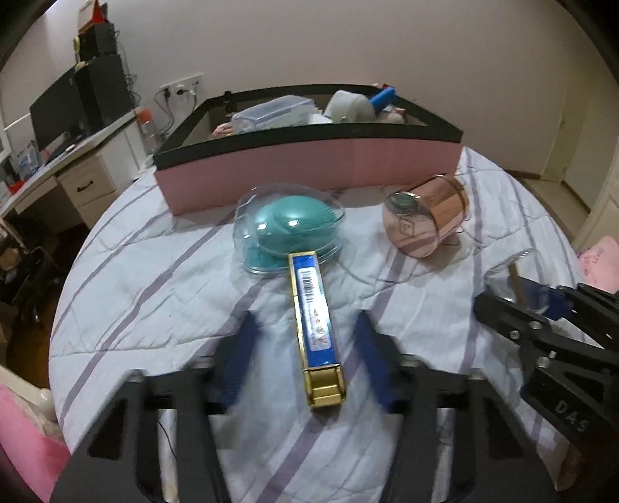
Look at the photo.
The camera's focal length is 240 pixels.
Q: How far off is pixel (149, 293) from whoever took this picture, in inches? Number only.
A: 5.1
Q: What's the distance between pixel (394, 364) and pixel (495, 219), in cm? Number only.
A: 18.1
